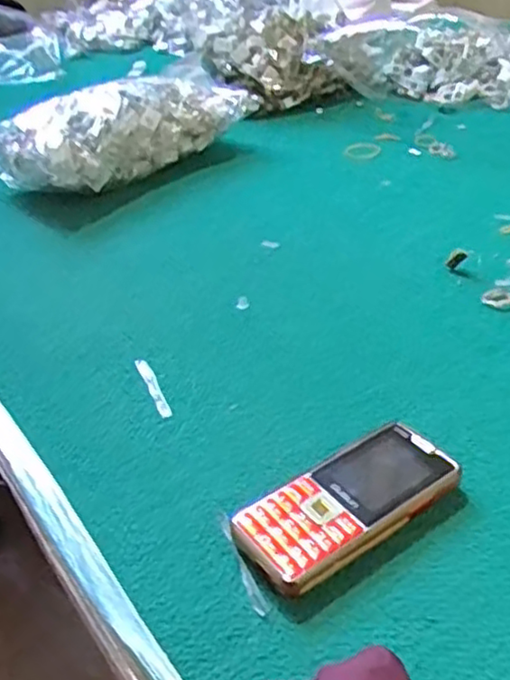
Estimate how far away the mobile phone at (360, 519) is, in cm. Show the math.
Opposite edges: (252, 563), (435, 446)
True size parallel to the image plane ≈ 12.2 cm
Apparent size = √((435 − 252)² + (563 − 446)²) = 217 px
Focal length ≈ 710 px
Distance from the camera = focal length × true size / apparent size = 710 × 12.2 / 217 = 39.9 cm
